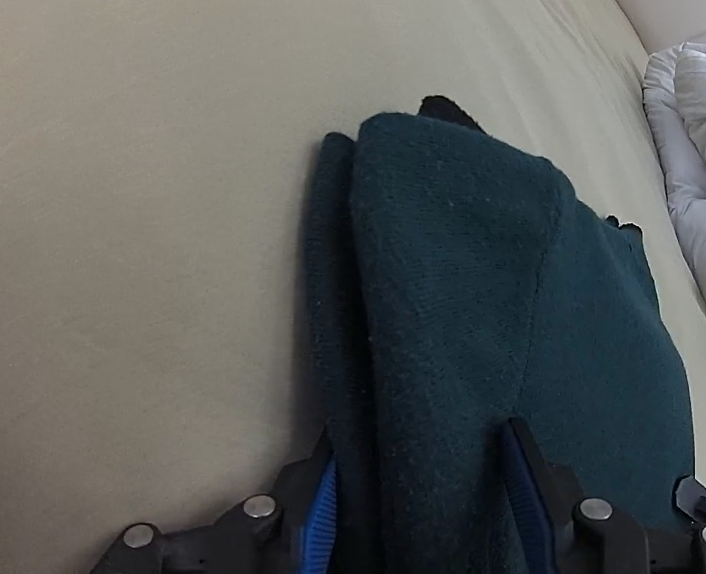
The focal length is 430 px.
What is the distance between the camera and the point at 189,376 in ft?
0.31

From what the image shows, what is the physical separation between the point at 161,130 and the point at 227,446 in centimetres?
8.5

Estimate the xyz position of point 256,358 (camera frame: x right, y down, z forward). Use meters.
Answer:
(-0.025, 0.018, 0.107)

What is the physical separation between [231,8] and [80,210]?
94 millimetres

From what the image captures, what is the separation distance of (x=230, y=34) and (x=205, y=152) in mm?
51

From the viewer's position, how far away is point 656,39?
45.72 inches

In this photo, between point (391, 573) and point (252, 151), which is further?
point (252, 151)

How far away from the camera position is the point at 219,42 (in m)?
0.12

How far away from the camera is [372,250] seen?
11.7 cm

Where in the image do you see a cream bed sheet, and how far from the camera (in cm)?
(113, 149), 9.6 cm

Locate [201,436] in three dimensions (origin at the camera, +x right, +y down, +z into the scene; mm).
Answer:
(-37, 35, 93)

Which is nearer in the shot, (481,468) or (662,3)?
(481,468)

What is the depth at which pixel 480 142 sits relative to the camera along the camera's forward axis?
14.7 centimetres

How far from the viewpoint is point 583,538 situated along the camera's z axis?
6.1cm

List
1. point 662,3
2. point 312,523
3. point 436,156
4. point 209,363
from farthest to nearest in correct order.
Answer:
point 662,3
point 436,156
point 209,363
point 312,523

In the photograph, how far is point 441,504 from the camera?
0.314 feet

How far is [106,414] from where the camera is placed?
8.1cm

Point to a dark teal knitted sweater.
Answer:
(480,309)

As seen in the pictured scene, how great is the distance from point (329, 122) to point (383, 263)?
6.1 cm
